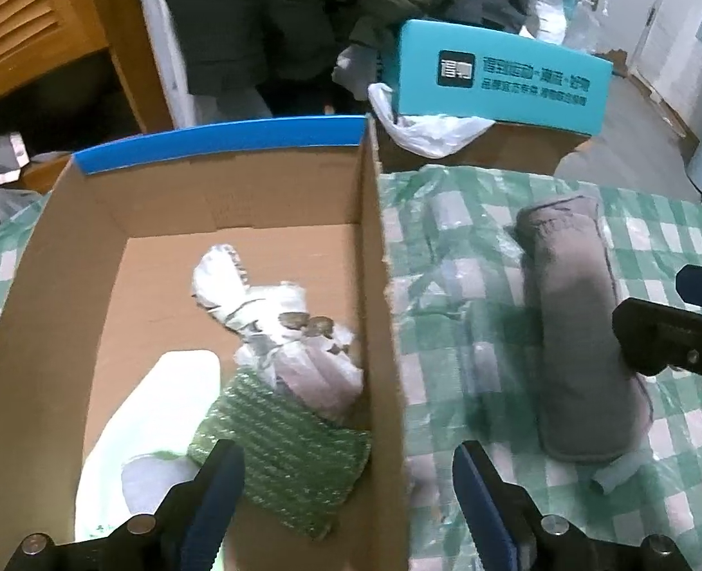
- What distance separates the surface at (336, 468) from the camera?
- ~0.213 metres
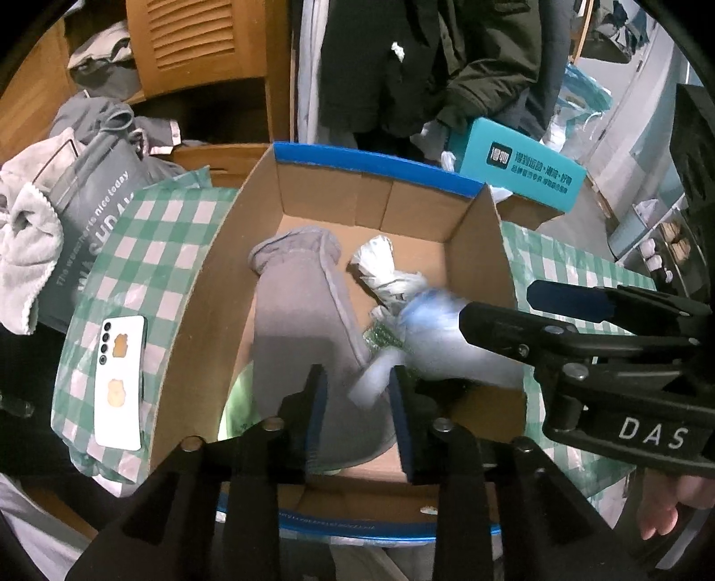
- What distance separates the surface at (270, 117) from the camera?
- ~0.549 metres
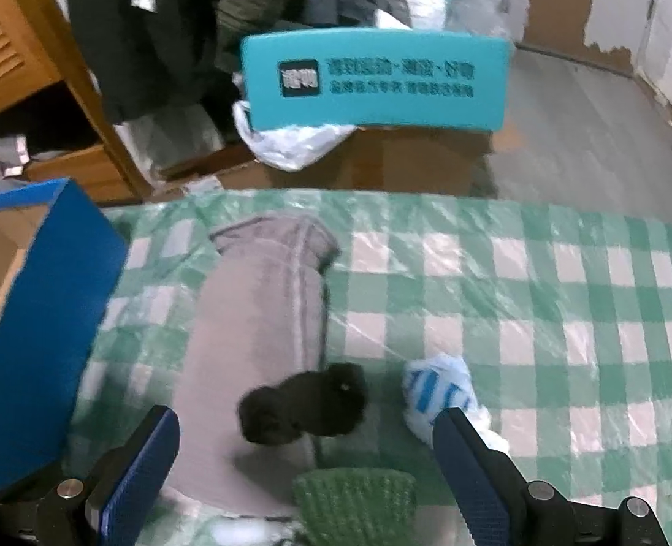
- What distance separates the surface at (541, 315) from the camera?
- ~0.270 metres
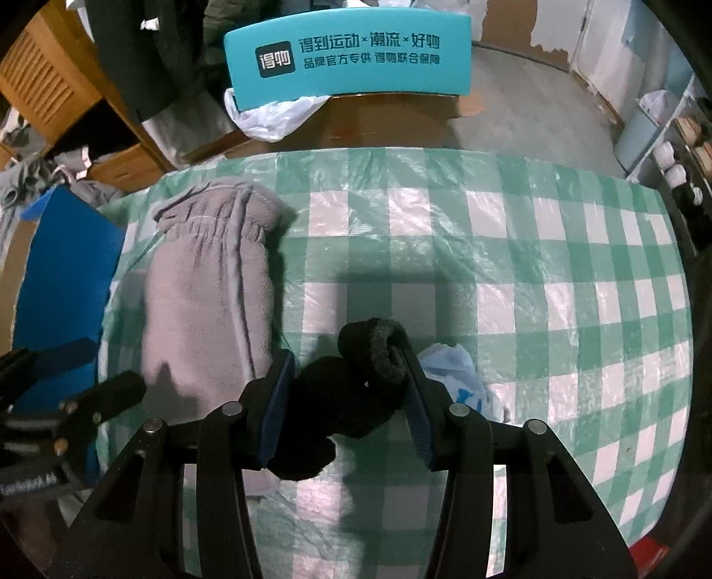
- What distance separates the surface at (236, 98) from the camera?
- ~0.313 metres
